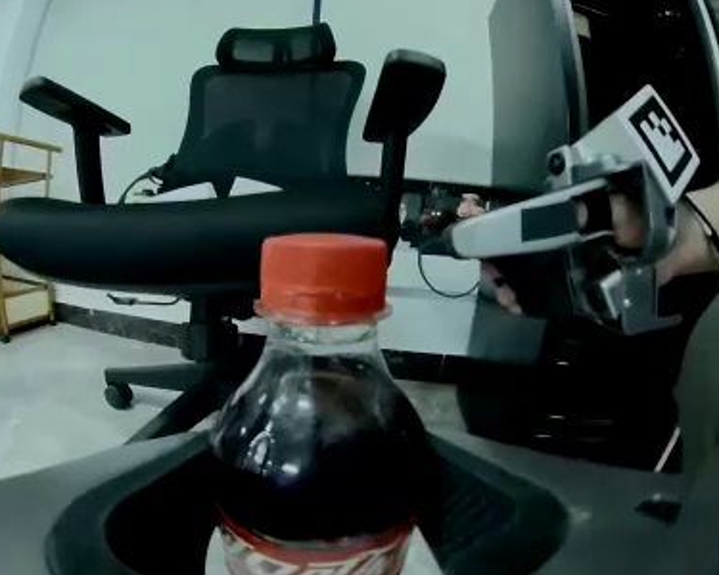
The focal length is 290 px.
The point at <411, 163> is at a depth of 95.9 cm.
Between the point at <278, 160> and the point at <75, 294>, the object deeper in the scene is the point at <75, 294>.
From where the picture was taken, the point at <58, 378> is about 56.2 cm away.
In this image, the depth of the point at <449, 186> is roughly 92.2 cm.
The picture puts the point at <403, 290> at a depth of 81.1 cm.
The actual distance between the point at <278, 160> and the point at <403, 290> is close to 48.5 cm.
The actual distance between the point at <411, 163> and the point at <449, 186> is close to 15.5 cm.
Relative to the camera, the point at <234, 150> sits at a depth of 67.6 cm.
